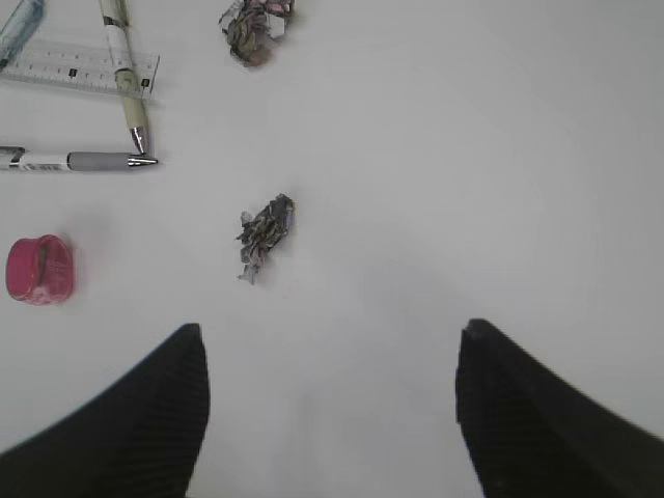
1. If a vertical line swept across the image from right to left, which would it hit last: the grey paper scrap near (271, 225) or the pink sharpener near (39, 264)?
the pink sharpener
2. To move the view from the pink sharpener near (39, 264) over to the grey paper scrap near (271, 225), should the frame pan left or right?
right
